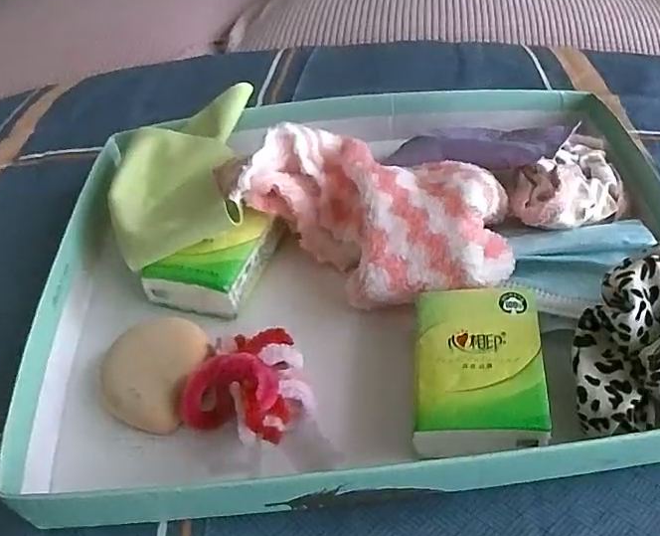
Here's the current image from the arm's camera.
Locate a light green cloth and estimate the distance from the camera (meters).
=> x=172, y=183, 0.310 meters
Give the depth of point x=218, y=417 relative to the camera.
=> 0.223 meters
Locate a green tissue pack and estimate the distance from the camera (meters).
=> x=480, y=369, 0.201 meters
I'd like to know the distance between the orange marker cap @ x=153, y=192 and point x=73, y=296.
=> no orange marker cap in view
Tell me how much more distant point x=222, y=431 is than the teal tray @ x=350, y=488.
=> 0.039 meters
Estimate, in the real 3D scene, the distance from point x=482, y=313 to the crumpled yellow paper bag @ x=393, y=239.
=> not in view
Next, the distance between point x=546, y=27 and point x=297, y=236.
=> 0.357 meters
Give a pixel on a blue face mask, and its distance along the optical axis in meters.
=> x=570, y=268, 0.247 meters
